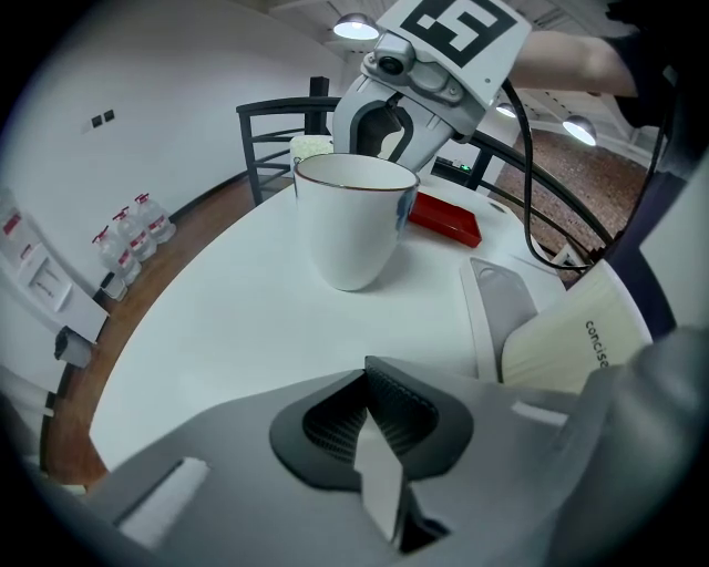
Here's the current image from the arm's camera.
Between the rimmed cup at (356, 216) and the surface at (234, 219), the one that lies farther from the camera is the surface at (234, 219).
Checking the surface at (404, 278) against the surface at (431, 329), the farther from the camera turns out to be the surface at (404, 278).
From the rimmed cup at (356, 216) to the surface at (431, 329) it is 11.2 centimetres.
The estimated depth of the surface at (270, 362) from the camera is 10.2 centimetres.
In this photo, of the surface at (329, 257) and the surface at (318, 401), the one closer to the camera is the surface at (318, 401).
